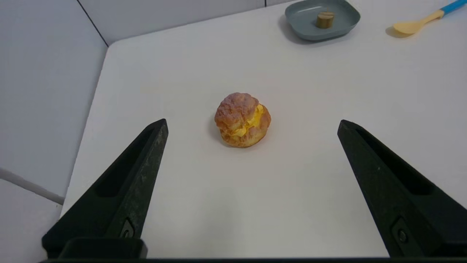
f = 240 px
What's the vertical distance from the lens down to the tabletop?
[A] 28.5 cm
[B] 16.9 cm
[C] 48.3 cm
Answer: A
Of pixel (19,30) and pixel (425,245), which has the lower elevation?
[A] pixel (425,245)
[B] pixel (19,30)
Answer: B
